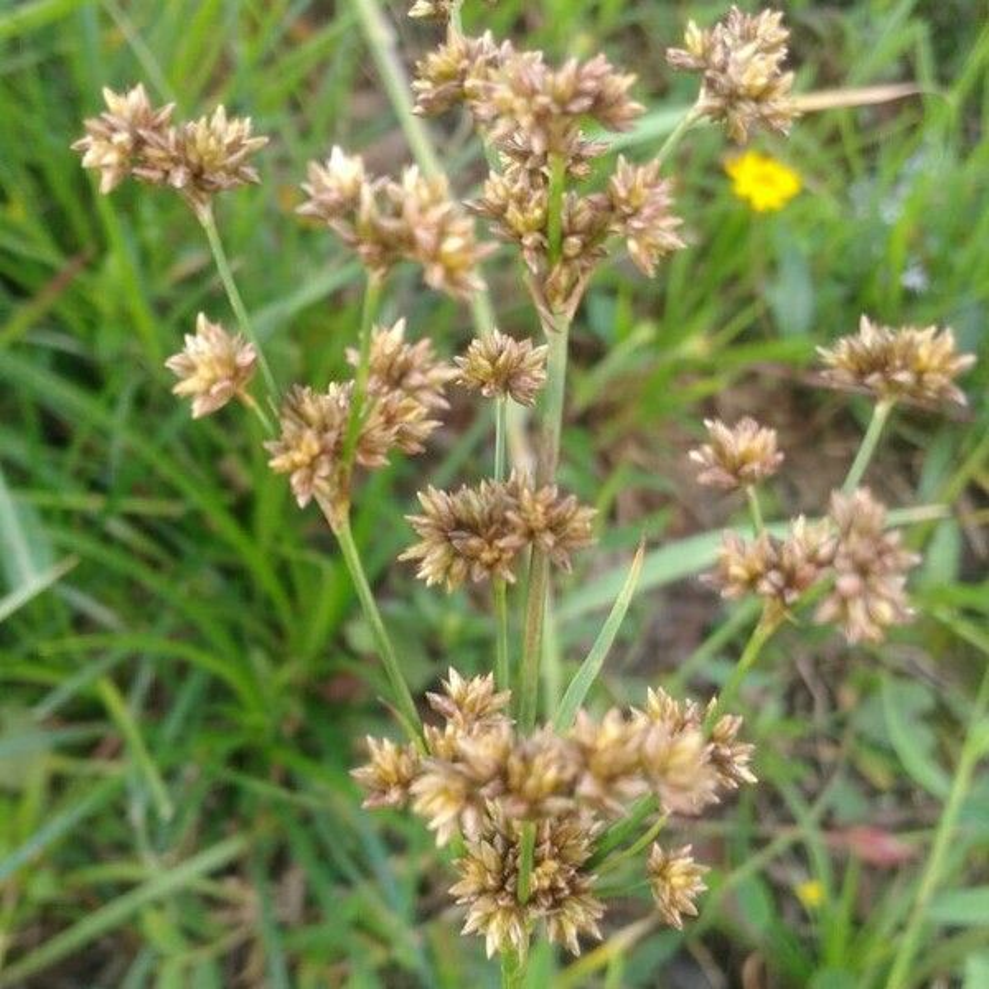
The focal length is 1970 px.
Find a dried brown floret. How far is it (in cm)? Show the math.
Position in the image: (396, 221)
Opposite edges: (309, 173), (482, 281)
Apparent span = sqrt((482 - 309)**2 + (281 - 173)**2) = 204 px
Actual span ~ 1.6 cm
Distance = focal length * actual span / apparent span = 1970 * 1.6 / 204 = 15.5 cm
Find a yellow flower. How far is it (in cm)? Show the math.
Position in the image: (762, 182)
Opposite edges: (726, 165), (795, 195)
Apparent span = sqrt((795 - 726)**2 + (195 - 165)**2) = 75 px
Actual span ~ 1.3 cm
Distance = focal length * actual span / apparent span = 1970 * 1.3 / 75 = 34.1 cm
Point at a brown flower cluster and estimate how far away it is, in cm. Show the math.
Position in the image: (553, 800)
Opposite edges: (371, 806), (754, 777)
Apparent span = sqrt((754 - 371)**2 + (806 - 777)**2) = 384 px
Actual span ~ 3.3 cm
Distance = focal length * actual span / apparent span = 1970 * 3.3 / 384 = 16.9 cm
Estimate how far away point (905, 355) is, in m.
0.18
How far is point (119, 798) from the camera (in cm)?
30.3
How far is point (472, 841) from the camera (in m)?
0.18
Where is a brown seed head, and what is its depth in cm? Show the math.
Position in the image: (899, 363)
Opposite edges: (818, 351), (966, 370)
Apparent span = sqrt((966 - 818)**2 + (370 - 351)**2) = 149 px
Actual span ~ 1.4 cm
Distance = focal length * actual span / apparent span = 1970 * 1.4 / 149 = 18.5 cm
